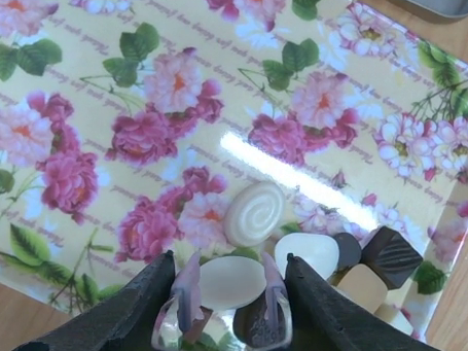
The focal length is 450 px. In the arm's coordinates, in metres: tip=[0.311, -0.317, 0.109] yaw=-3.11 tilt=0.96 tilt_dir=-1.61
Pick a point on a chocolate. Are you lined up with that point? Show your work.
Chocolate: pixel (391, 257)
Going straight down, the gripper lands at: (214, 255)
Error right in the picture ≈ 0.095 m
Error up in the picture ≈ -0.001 m
Picture right, in the arm's axes = (cos(yaw), sin(yaw)) = (cos(-3.11), sin(-3.11)) = (-1.000, -0.032)
Picture up, in the arm's axes = (-sin(yaw), cos(yaw)) = (0.032, -1.000)
Move = error right × picture right + error up × picture up = 0.095 × (-1.000, -0.032) + (-0.001) × (0.032, -1.000) = (-0.095, -0.002) m
Target = tip + move = (0.311, -0.317) + (-0.095, -0.002) = (0.216, -0.319) m
Distance to move = √((-0.095)² + (-0.002)²) = 0.095 m
Lined up (within 0.02 m)? 0.095 ≥ 0.02, so no
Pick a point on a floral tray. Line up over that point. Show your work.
Floral tray: pixel (140, 83)
Going straight down, the gripper lands at: (214, 255)
Error right in the picture ≈ -0.040 m
Error up in the picture ≈ 0.090 m
Picture right, in the arm's axes = (cos(yaw), sin(yaw)) = (cos(-3.11), sin(-3.11)) = (-1.000, -0.032)
Picture up, in the arm's axes = (-sin(yaw), cos(yaw)) = (0.032, -1.000)
Move = error right × picture right + error up × picture up = -0.040 × (-1.000, -0.032) + 0.090 × (0.032, -1.000) = (0.043, -0.089) m
Target = tip + move = (0.311, -0.317) + (0.043, -0.089) = (0.354, -0.406) m
Distance to move = √(0.043² + (-0.089)²) = 0.099 m
Lined up to begin with (within 0.02 m)? 0.099 ≥ 0.02, so no
